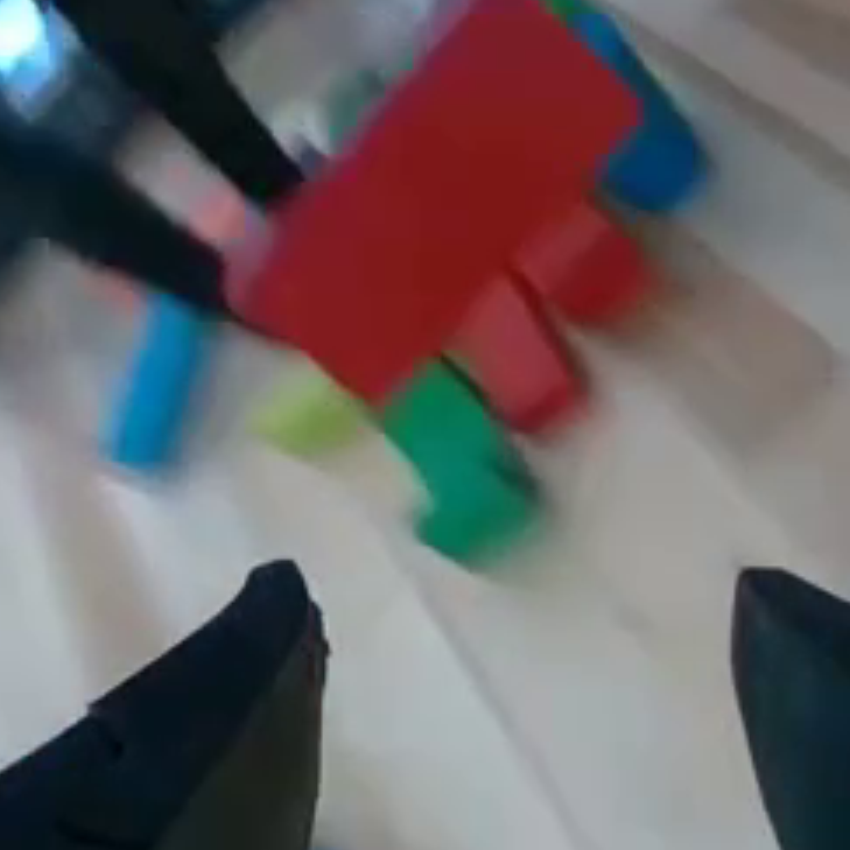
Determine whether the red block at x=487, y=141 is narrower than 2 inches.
yes
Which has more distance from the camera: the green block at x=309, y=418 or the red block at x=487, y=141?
the green block
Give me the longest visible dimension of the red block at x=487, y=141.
roughly 2.4 inches
